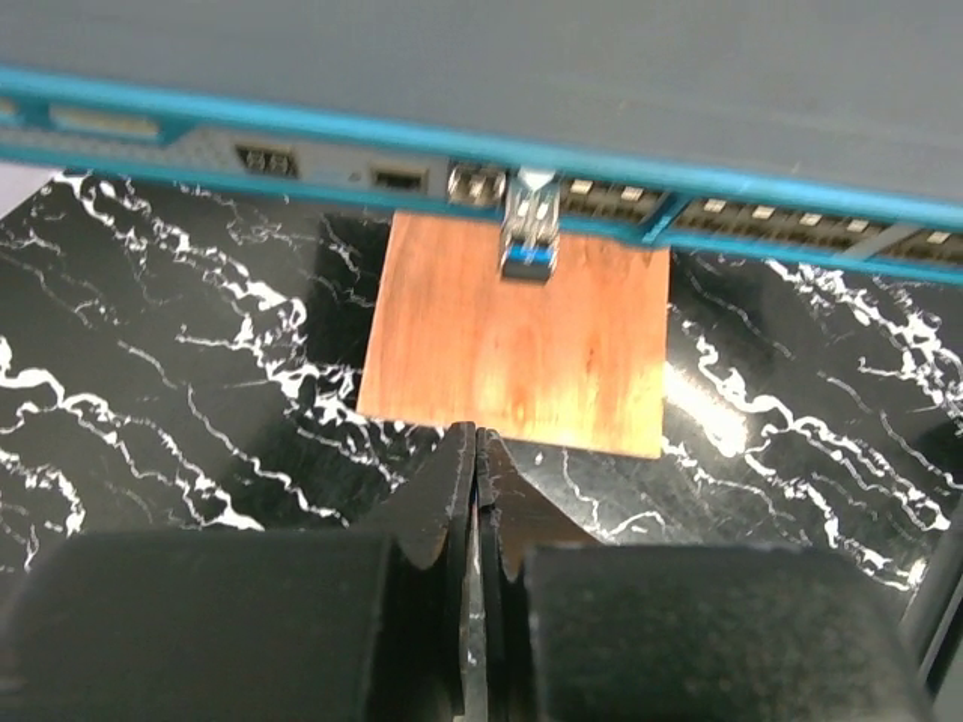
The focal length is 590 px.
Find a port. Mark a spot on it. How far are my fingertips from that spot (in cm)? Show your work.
Where the fingertips would meet: at (476, 442), depth ≈ 14.9 cm
Port: at (396, 179), depth ≈ 16.4 cm
Forward = object depth - fingertip depth = 16.4 - 14.9 = 1.5 cm
Right of the fingertips ≈ -2.3 cm
Down from the fingertips ≈ -7.2 cm
Straight-line distance = sqrt(forward^2 + right^2 + down^2) = sqrt(1.5^2 + (-2.3)^2 + (-7.2)^2) = 7.7 cm
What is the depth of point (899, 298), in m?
0.507
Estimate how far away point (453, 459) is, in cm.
11.3
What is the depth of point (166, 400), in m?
0.404
